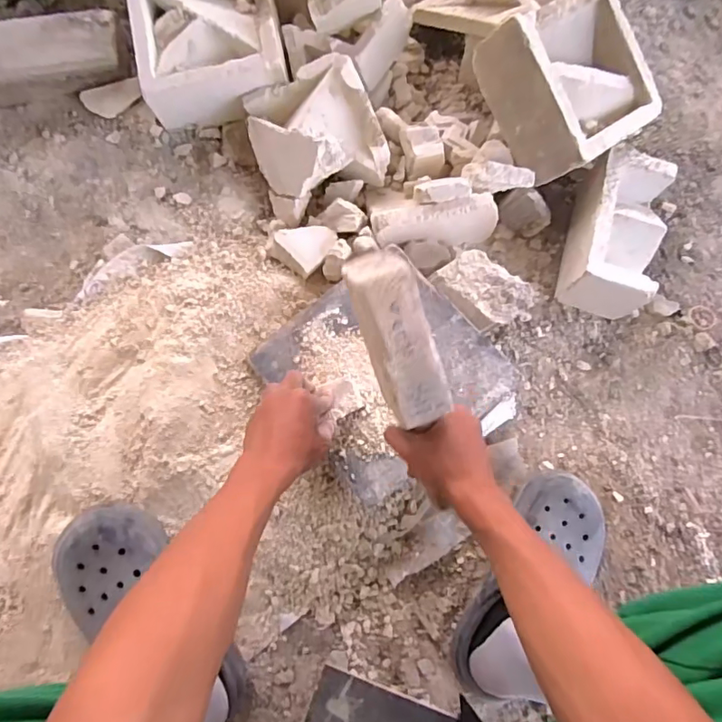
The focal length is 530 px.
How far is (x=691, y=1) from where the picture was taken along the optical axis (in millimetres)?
935

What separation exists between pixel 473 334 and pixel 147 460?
16.39 inches

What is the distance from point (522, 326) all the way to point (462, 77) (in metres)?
0.428

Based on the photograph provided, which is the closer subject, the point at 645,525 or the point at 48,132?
the point at 645,525

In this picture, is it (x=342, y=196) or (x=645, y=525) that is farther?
(x=342, y=196)

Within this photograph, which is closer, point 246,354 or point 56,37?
point 246,354

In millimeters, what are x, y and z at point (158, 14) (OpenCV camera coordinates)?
(-295, -507, 785)

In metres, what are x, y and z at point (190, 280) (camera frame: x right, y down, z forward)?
(-0.222, -0.104, 0.691)

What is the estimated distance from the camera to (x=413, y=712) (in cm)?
50.1

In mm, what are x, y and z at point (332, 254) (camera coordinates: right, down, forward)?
(-37, -141, 705)

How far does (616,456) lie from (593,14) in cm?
59.2

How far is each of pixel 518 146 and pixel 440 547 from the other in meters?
0.543

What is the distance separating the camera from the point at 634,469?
0.689 metres

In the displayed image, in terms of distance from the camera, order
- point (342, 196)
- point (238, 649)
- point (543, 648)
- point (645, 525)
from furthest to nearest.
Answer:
point (342, 196) > point (645, 525) > point (238, 649) > point (543, 648)

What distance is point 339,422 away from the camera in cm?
62.0

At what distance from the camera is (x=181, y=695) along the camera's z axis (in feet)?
0.898

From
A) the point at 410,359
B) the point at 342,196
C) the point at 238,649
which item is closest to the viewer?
the point at 410,359

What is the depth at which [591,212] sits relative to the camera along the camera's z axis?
2.324 ft

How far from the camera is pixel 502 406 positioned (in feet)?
2.268

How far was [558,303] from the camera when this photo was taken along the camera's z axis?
76.5 centimetres

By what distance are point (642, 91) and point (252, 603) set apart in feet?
2.761

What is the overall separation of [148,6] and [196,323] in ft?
1.553

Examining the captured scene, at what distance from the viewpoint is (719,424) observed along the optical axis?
0.709 meters
